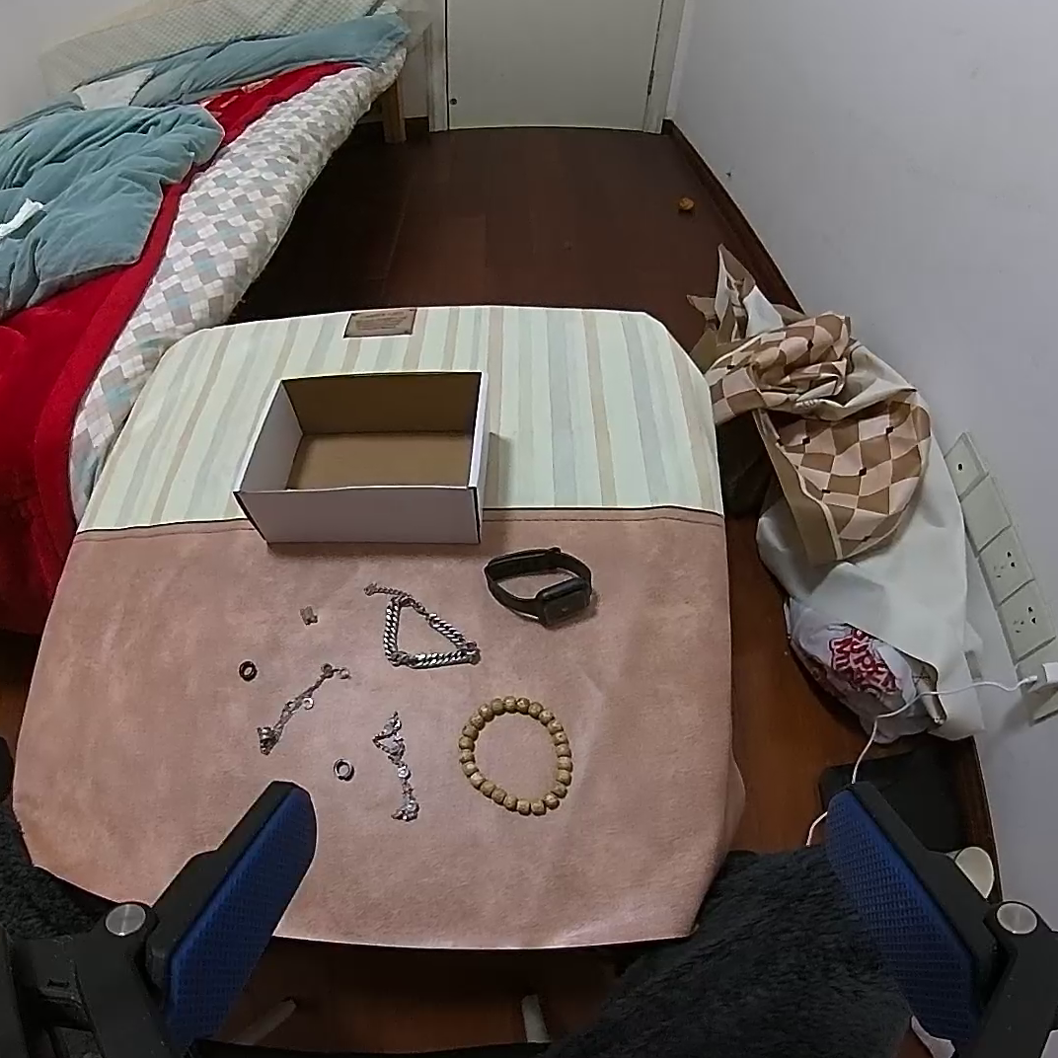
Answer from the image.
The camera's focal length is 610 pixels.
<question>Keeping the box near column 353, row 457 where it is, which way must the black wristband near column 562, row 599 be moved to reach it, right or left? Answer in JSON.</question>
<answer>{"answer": "left"}</answer>
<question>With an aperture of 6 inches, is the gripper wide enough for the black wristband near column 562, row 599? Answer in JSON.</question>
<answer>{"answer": true}</answer>
